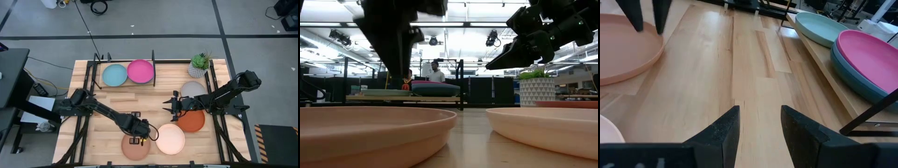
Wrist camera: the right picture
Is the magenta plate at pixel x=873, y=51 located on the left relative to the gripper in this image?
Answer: no
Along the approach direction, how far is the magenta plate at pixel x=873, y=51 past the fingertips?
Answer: approximately 25.4 cm
